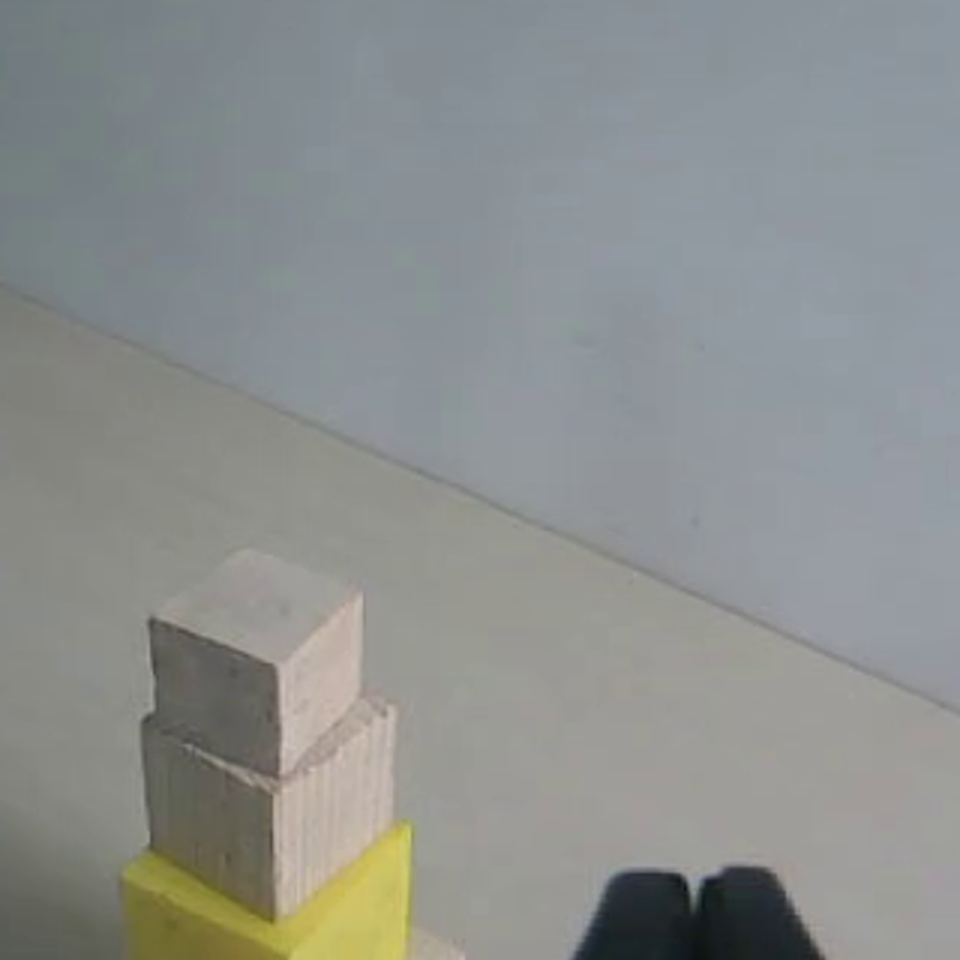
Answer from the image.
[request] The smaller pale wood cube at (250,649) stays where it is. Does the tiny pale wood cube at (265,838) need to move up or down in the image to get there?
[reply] up
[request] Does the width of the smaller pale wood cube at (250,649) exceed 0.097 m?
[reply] Nope
